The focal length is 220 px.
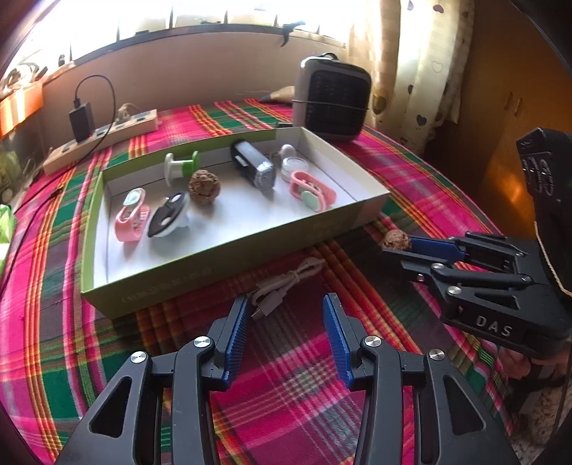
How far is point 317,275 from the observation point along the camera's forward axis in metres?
0.16

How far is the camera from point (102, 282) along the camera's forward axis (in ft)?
0.36

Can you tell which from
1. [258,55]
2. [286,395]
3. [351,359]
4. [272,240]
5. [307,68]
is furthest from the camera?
[258,55]

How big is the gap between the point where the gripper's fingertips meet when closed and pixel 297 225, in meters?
0.05

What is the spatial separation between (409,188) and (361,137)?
6.39 inches

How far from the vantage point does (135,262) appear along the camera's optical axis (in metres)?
0.14

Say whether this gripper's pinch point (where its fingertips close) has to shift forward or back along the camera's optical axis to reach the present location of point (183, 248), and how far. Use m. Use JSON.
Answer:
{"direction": "forward", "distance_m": 0.022}

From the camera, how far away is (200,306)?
5.01 inches

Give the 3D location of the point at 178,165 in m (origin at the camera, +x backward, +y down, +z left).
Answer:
(-0.181, -0.074, 0.101)

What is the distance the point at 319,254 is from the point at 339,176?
105 millimetres

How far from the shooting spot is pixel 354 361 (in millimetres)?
70

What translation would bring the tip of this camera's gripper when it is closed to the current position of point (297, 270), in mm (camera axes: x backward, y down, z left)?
(-18, -17, -8)

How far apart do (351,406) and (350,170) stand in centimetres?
20.4

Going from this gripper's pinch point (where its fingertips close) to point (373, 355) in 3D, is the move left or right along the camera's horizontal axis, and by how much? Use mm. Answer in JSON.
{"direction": "right", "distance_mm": 33}

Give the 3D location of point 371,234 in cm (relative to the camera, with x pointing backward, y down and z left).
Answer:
(-19.1, -0.8, -7.9)

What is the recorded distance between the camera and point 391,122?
2.341 ft

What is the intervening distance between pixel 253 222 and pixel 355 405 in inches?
6.05

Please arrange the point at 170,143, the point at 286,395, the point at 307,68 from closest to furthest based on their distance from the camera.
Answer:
the point at 286,395 → the point at 307,68 → the point at 170,143

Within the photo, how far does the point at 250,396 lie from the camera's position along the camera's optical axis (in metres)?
0.10

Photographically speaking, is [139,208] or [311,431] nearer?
[311,431]

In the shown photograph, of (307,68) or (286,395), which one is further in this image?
(307,68)

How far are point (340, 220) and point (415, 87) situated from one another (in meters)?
0.84

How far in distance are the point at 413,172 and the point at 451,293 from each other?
295 millimetres

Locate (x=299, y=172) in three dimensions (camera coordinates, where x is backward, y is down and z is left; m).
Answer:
(-0.207, -0.069, -0.013)

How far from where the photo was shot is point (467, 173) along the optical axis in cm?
70.1

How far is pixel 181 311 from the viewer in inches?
4.83

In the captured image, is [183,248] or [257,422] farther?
[183,248]
